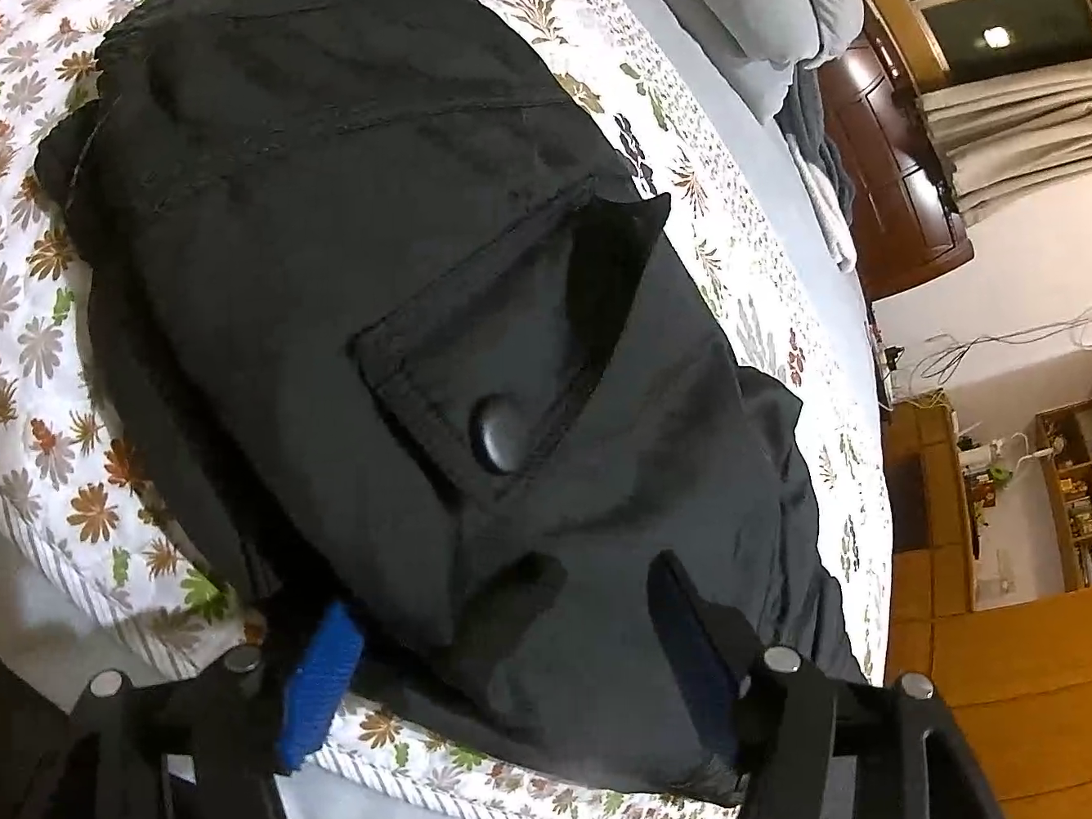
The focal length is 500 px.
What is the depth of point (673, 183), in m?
0.425
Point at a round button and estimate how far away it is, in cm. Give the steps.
Location: (498, 433)
Endpoints: (498, 395), (498, 473)
Apparent size = 473 - 395 = 78 px
Physical size ≈ 1.7 cm
Depth = focal length * physical size / apparent size = 500 * 1.7 / 78 = 10.9 cm
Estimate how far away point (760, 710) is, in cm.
6.4
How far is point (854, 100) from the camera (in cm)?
120.3
